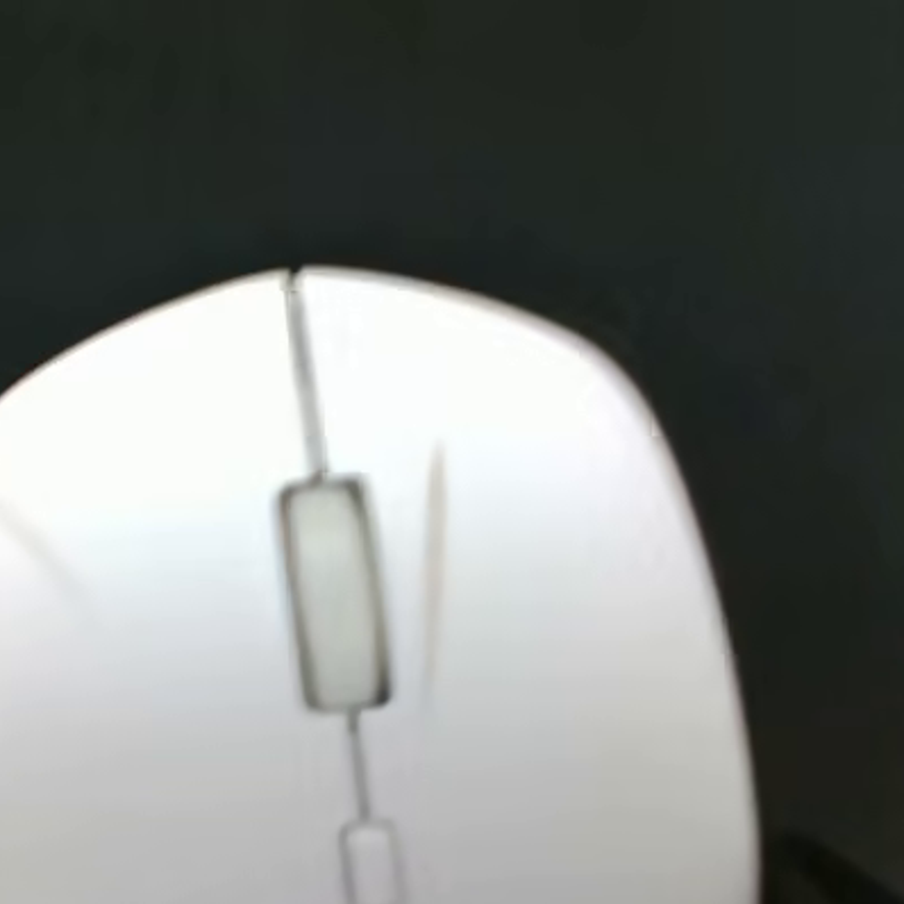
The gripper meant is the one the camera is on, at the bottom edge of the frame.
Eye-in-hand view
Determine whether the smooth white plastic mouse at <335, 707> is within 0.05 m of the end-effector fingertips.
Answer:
yep
